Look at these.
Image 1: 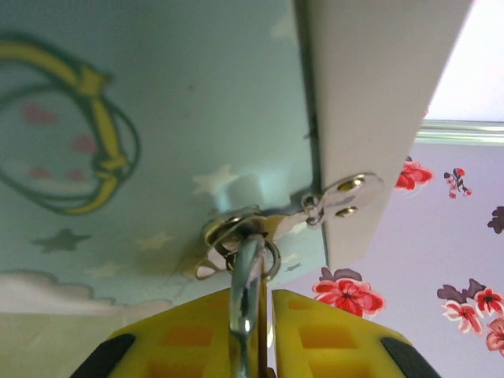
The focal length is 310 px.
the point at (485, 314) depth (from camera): 48.7 cm
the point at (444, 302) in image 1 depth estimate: 50.6 cm
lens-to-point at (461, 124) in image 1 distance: 62.3 cm
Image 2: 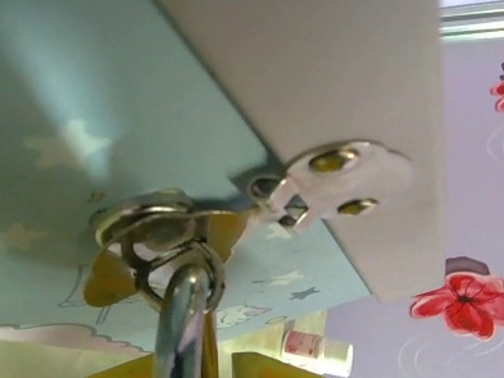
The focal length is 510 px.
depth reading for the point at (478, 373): 54.8 cm
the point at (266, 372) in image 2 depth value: 8.0 cm
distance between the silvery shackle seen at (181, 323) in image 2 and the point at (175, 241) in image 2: 1.5 cm
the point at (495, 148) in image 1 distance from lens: 61.4 cm
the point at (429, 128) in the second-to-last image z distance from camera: 64.2 cm
